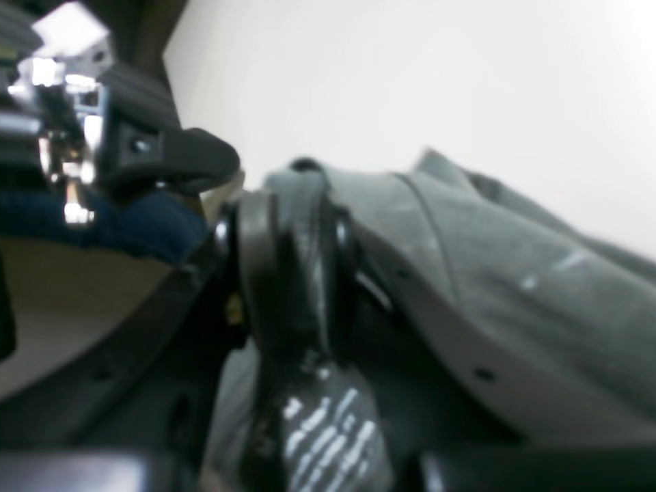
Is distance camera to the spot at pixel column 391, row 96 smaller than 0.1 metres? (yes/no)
no
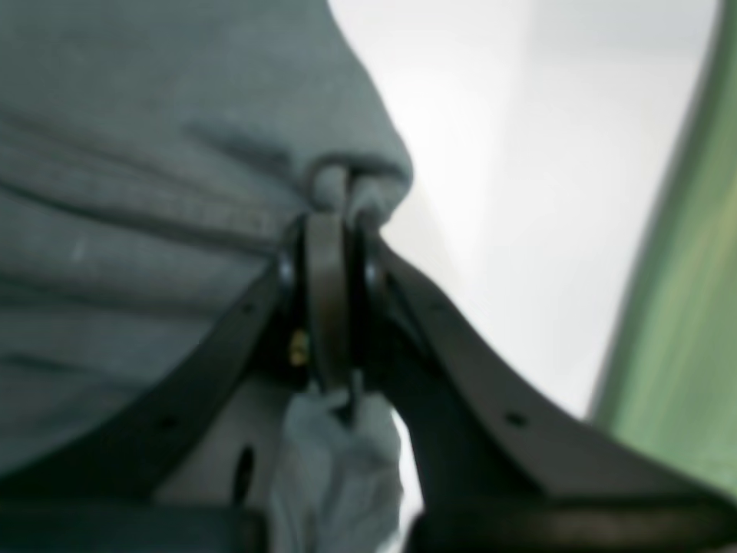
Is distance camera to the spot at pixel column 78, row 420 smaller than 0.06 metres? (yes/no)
no
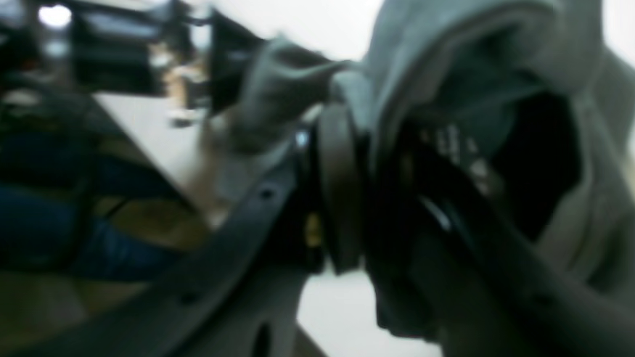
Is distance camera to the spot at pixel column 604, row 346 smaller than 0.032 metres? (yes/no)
no
